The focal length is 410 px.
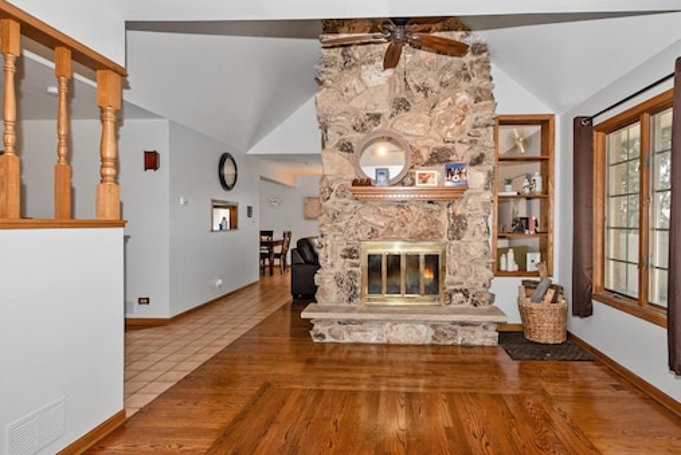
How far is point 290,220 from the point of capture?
1078 cm

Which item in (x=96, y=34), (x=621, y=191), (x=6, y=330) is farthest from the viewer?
(x=621, y=191)

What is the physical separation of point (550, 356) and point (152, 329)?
415 centimetres

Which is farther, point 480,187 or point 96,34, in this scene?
point 480,187

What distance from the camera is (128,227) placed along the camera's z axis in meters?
4.99

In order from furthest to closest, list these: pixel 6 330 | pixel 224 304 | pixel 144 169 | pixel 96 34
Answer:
pixel 224 304 → pixel 144 169 → pixel 96 34 → pixel 6 330

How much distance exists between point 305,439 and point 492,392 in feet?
4.54

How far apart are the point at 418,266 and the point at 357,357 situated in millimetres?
1140

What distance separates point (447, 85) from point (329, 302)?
2609 mm

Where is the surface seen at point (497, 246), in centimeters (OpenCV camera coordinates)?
(186, 22, 463)

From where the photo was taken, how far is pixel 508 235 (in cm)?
444

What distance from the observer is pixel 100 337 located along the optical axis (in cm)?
242

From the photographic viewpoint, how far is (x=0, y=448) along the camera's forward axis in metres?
1.88

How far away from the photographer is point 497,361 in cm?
345

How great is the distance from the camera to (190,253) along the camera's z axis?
17.6 feet

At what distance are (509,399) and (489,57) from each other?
3380 mm

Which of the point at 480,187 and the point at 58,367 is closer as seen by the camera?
the point at 58,367

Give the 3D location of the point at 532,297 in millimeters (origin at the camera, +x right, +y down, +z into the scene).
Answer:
(2028, 735, 4113)

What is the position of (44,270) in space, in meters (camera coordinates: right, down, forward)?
(-1.40, 0.20, 2.07)

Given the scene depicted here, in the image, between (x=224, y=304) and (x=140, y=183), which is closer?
(x=140, y=183)

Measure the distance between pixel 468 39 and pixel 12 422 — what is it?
177 inches

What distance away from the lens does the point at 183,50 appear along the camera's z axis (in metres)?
4.00

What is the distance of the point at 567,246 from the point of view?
4078 mm
